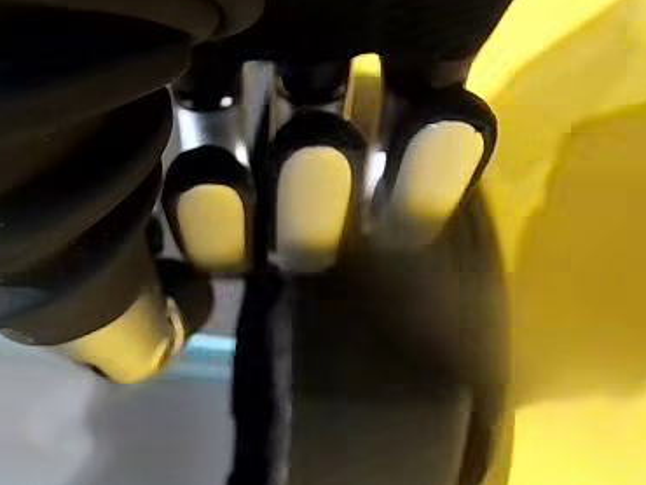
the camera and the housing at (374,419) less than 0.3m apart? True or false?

true

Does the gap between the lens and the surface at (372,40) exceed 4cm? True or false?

true

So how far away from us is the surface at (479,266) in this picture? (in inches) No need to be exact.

~6in

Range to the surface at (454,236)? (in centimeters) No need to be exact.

~14cm

